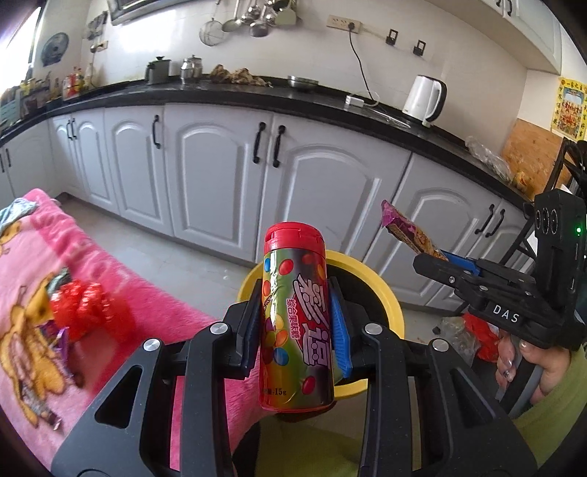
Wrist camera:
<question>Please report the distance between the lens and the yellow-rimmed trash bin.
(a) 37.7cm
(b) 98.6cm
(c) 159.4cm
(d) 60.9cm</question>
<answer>a</answer>
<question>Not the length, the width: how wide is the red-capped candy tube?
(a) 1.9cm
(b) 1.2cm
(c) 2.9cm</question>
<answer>c</answer>
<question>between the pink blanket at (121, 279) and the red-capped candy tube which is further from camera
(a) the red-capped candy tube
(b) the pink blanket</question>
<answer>b</answer>
